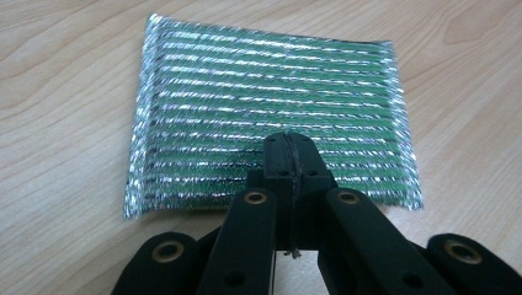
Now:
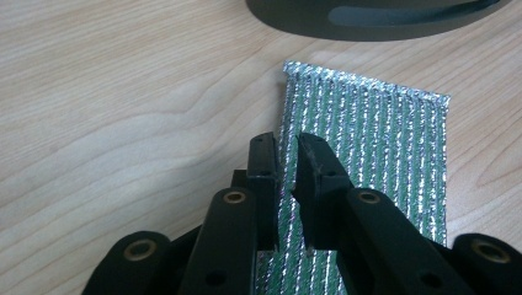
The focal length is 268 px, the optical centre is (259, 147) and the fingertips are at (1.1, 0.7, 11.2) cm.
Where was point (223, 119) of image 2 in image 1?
[46, 70]
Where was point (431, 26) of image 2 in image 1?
out of view
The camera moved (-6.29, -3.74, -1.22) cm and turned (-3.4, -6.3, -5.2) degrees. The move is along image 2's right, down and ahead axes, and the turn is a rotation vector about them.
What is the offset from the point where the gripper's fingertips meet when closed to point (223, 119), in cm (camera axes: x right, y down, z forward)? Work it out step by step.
Same point in image 1: (46, 70)
Lens distortion: small
Corrected for the turn = (46, 70) rotated by (3.4, 6.3, 5.2) degrees = (95, 42)
Shift in x = 95 − 223 = -128 px
Pixels from centre = 95 − 259 = -164 px
Depth = (focal length × move right − pixels from centre × move ahead) / shift = (268 × (-6.29) − (-164) × (-1.22)) / (-128) = (-1685.72 − 200.08) / (-128) = -1885.8 / (-128) = 14.7 cm
Right of the camera = (x − centre x) × depth / focal length = (223 − 259) × 14.7 / 268 = -2.0 cm
Down from the camera = (y − centre y) × depth / focal length = (119 − 147) × 14.7 / 268 = -1.5 cm
From the fingertips = (right, down, depth) − fingertips = (-2.0, -1.5, 14.7) − (1.1, 0.7, 11.2) = (-3.1, -2.2, 3.5) cm
Is that point where the fingertips would close? no
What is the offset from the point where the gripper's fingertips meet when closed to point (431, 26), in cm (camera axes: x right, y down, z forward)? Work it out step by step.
Same point in image 1: out of view, so can't triangulate
Depth by eye ≈ 16.6 cm
Right of the camera ≈ 10.8 cm
Down from the camera ≈ -7.6 cm
From the fingertips = (right, down, depth) − fingertips = (10.8, -7.6, 16.6) − (1.1, 0.7, 11.2) = (9.7, -8.3, 5.4) cm
Is that point where the fingertips would close? no
